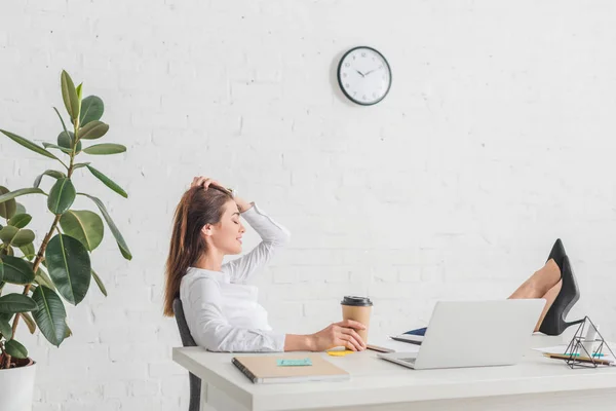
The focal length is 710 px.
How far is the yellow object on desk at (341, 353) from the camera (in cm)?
179.4
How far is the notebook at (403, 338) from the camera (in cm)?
200.6
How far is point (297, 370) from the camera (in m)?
1.43
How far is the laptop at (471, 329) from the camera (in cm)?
158.4
